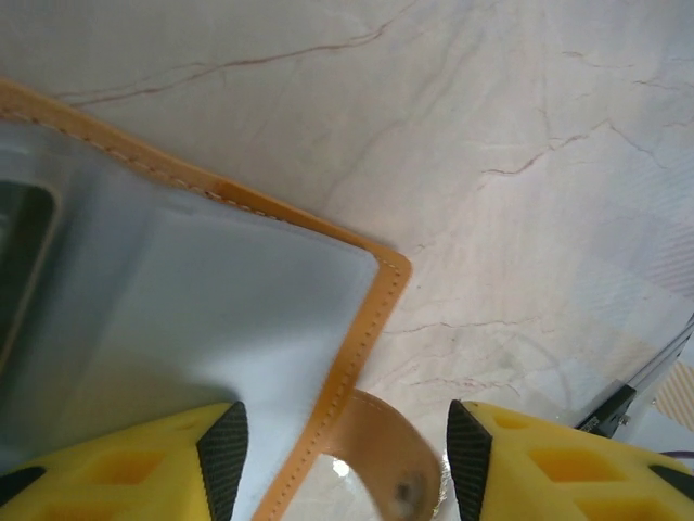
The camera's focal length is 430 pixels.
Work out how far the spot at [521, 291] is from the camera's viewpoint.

16.6 cm

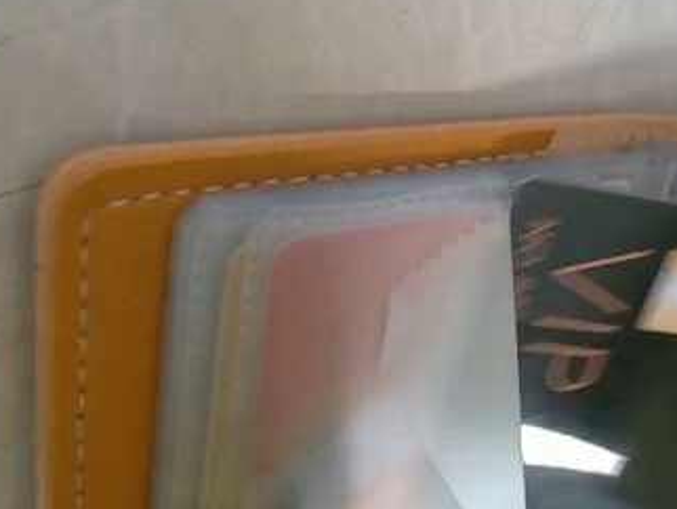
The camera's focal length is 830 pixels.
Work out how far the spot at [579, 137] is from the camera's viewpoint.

10.1 cm

